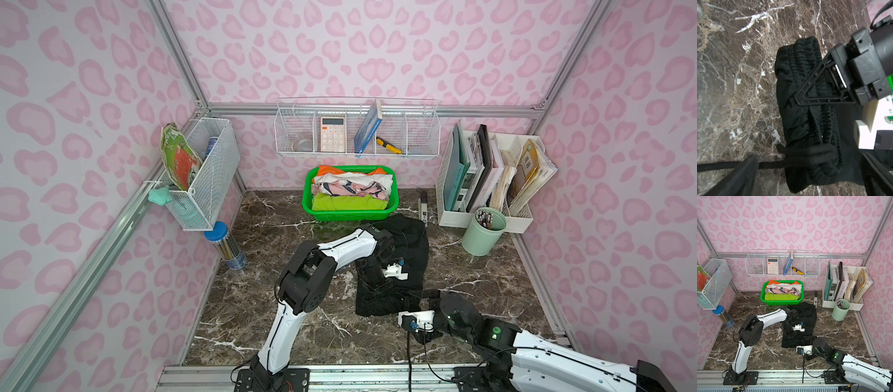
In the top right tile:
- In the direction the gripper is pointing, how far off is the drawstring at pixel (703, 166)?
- 0.4 inches.
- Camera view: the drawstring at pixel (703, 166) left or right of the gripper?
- Left.
